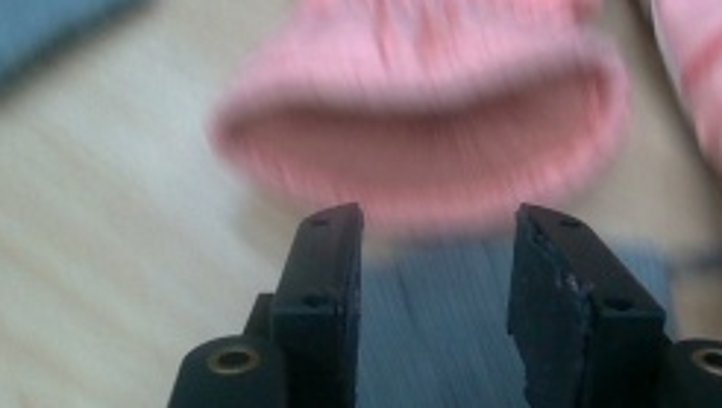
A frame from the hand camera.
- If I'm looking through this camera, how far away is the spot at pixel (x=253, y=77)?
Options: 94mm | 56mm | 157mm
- 157mm
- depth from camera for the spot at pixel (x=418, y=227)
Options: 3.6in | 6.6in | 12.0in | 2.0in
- 6.6in
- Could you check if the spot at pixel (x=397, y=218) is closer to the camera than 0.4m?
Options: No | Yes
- Yes
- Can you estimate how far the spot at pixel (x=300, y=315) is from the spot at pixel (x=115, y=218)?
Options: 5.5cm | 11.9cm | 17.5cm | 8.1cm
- 11.9cm
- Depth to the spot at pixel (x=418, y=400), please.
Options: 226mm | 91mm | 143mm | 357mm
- 143mm
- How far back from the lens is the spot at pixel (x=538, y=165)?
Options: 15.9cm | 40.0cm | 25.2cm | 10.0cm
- 15.9cm
